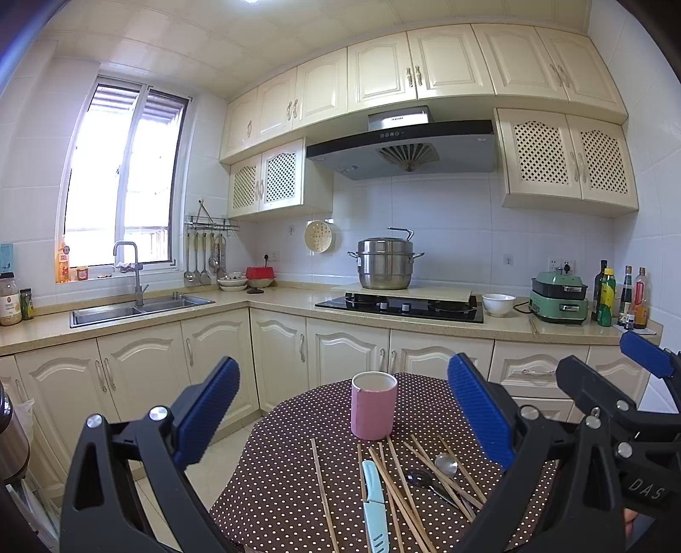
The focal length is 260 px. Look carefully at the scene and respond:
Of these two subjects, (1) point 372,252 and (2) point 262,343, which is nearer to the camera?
(1) point 372,252

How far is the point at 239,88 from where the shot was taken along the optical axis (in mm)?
1499

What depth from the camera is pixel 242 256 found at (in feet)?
6.56

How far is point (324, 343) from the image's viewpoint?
1.16m

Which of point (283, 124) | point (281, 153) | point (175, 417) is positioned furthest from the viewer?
point (281, 153)

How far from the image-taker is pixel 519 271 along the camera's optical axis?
119.3cm

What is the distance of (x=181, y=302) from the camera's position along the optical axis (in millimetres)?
1270

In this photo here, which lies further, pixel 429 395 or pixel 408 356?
pixel 408 356

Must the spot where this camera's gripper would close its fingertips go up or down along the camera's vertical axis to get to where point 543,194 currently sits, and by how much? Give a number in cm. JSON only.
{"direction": "up", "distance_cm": 43.0}

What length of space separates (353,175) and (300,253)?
69.4 cm

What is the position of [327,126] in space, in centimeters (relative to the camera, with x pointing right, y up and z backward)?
(-8.6, 89.4, -129.2)

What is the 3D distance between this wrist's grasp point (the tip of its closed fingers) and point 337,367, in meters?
1.07

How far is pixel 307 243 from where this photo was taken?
1801mm

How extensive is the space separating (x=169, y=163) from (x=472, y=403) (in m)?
2.08

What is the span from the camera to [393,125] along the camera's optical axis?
1092 mm

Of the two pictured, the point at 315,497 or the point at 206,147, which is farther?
the point at 206,147

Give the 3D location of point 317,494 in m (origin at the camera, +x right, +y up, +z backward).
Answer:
(-0.035, -0.297, -0.283)

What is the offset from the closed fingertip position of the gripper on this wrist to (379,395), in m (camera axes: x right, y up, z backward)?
(0.062, -0.151, -0.277)

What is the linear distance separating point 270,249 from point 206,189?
71.3 centimetres

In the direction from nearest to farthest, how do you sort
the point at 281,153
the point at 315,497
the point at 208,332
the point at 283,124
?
the point at 315,497 → the point at 208,332 → the point at 283,124 → the point at 281,153

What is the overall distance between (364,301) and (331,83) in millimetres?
1242

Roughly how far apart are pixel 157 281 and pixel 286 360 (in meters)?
0.99

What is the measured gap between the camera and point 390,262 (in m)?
1.21

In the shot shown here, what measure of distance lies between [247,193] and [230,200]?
0.717 ft

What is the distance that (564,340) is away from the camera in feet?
2.16

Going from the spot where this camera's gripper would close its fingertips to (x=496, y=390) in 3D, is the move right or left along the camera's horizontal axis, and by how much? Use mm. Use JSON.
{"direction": "right", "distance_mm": 60}

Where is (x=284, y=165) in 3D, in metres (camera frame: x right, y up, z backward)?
(-0.372, 0.761, -1.527)
